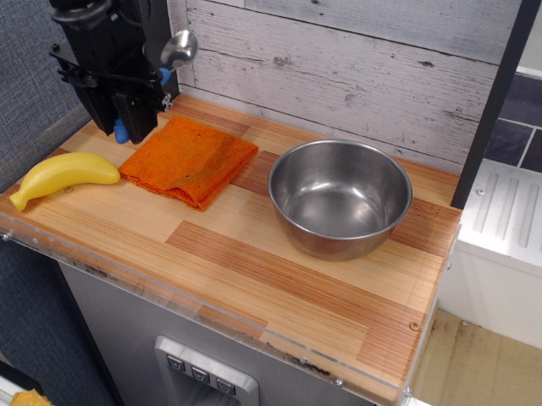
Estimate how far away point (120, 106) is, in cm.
37.7
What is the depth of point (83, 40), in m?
0.344
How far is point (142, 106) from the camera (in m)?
0.381
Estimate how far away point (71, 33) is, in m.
0.344
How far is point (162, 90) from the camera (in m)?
0.363
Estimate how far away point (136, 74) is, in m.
0.359
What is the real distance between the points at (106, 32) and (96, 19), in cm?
1.7
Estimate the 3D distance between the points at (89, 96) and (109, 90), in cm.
1.7
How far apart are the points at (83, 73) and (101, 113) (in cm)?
3.5
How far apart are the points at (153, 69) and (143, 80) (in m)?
0.013
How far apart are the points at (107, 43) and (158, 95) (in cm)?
4.7
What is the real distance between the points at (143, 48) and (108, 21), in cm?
3.9
